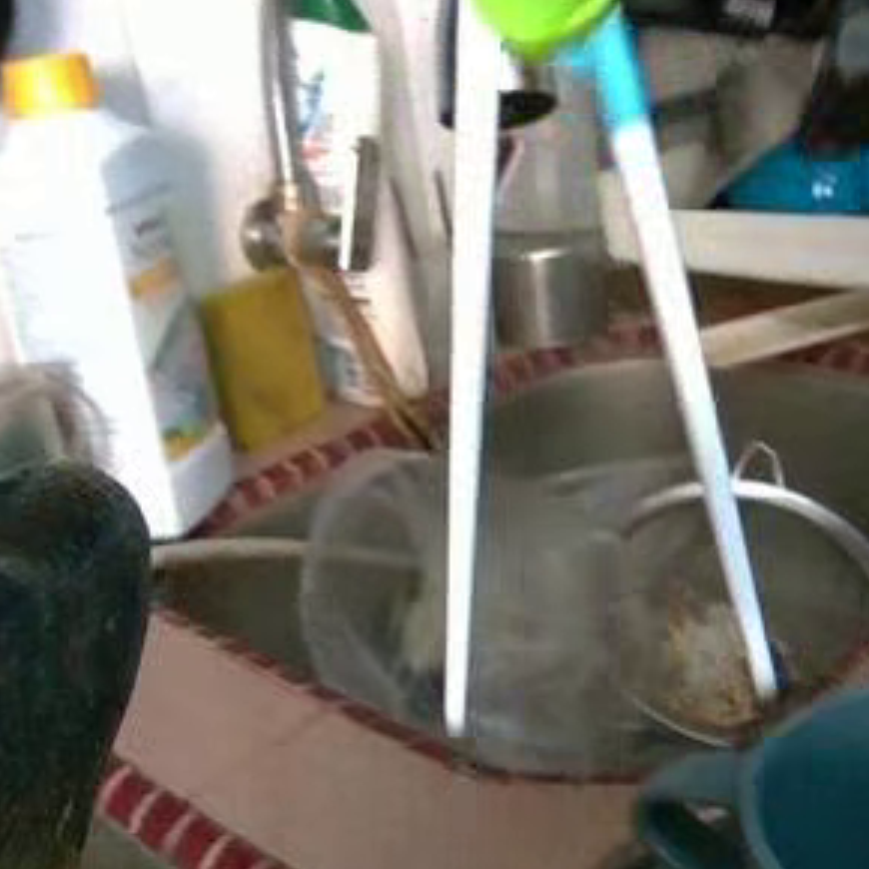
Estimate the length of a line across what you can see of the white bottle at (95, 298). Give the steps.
Real size ≈ 8.0 cm
Edges: (8, 314), (182, 284)
Size in the image = sqrt((182 - 8)^2 + (314 - 284)^2) = 177 px
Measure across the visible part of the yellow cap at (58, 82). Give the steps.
Real size ≈ 3.9 cm
Edges: (5, 90), (94, 78)
Size in the image = sqrt((94 - 5)^2 + (90 - 78)^2) = 90 px
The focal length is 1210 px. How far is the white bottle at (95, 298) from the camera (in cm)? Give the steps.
Distance = focal length * real size / size in the image = 1210 * 8.0 / 177 = 54.7 cm
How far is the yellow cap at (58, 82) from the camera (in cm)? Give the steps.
Distance = focal length * real size / size in the image = 1210 * 3.9 / 90 = 52.4 cm
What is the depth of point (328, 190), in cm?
68.0
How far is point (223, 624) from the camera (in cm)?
56.5
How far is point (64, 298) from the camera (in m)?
0.541
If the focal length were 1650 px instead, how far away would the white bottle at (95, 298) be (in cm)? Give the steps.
Distance = focal length * real size / size in the image = 1650 * 8.0 / 177 = 74.6 cm
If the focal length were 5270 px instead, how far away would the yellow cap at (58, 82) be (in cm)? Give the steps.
Distance = focal length * real size / size in the image = 5270 * 3.9 / 90 = 228.4 cm
